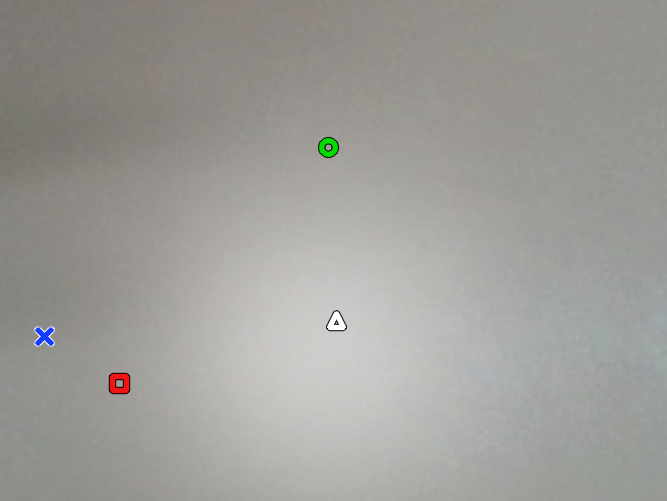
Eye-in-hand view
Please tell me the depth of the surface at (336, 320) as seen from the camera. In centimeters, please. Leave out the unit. 56.6
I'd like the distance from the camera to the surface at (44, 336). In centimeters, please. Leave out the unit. 55.7
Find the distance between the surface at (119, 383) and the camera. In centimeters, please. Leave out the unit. 55.7
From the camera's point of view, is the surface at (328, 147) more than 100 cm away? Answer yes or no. No
